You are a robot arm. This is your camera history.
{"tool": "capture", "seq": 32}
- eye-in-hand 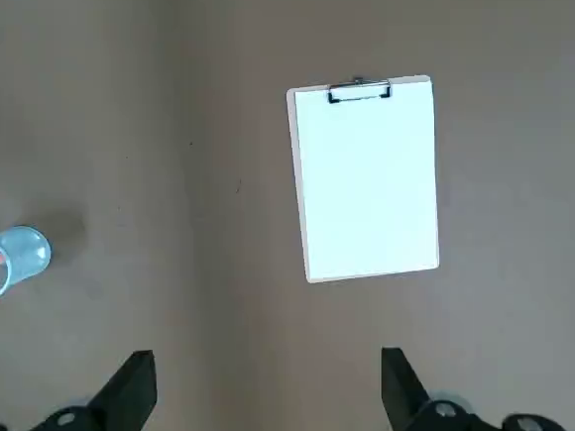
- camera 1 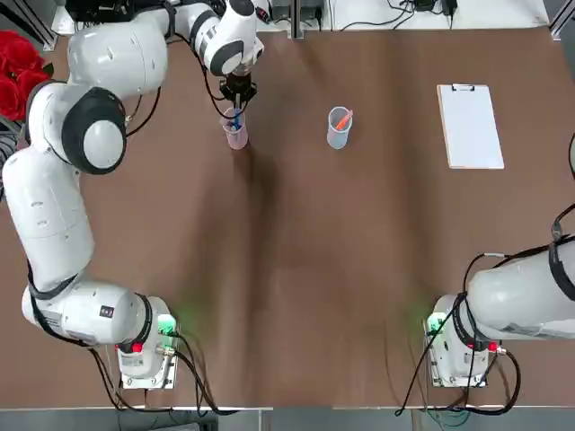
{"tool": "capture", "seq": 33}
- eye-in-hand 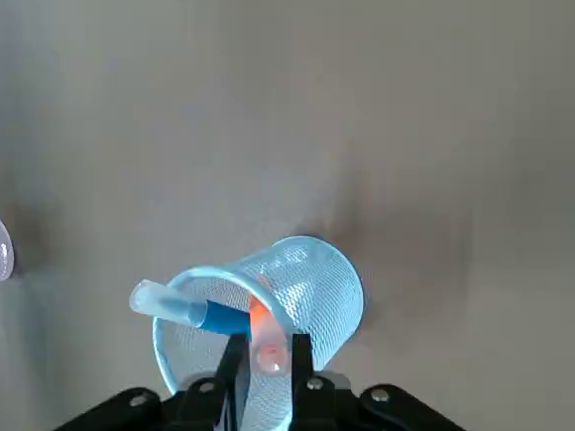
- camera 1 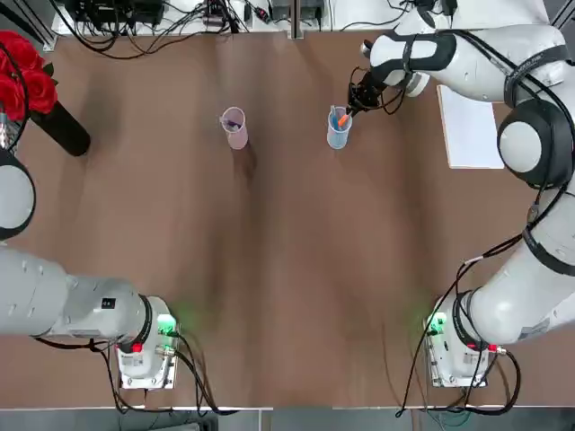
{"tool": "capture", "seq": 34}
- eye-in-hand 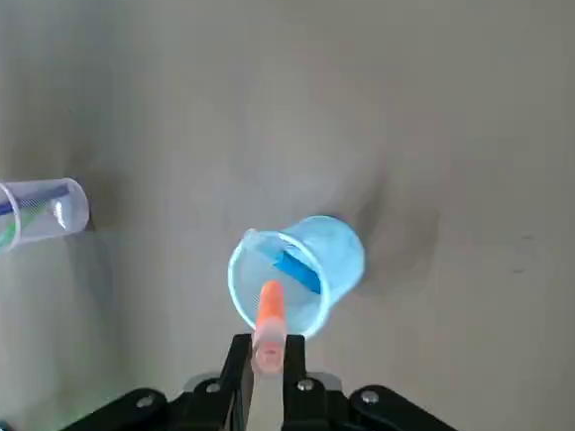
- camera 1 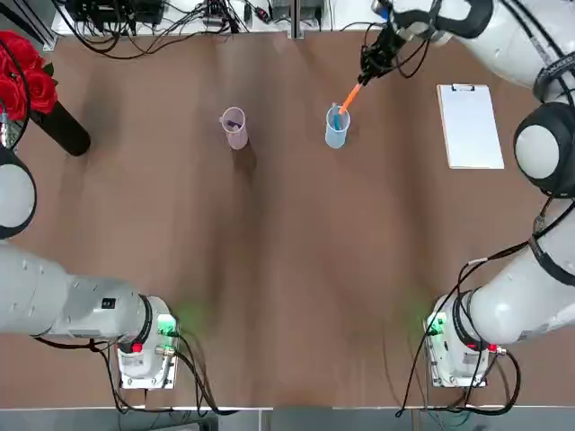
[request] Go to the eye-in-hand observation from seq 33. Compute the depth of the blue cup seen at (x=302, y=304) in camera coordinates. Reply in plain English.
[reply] As far as I can tell, the blue cup seen at (x=302, y=304) is 18.7 centimetres from the camera.
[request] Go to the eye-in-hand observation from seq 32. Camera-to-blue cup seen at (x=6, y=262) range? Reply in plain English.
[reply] The camera is separated from the blue cup seen at (x=6, y=262) by 51.9 centimetres.
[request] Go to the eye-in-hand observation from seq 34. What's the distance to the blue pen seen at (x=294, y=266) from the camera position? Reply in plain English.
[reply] Measured from the camera, the blue pen seen at (x=294, y=266) is 32.1 centimetres away.
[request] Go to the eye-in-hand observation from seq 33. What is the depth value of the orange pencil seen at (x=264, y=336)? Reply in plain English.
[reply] The orange pencil seen at (x=264, y=336) has a depth from the camera of 16.5 centimetres.
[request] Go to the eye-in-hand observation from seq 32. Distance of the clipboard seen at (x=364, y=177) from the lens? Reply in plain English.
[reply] The clipboard seen at (x=364, y=177) is at a depth of 60.5 centimetres.
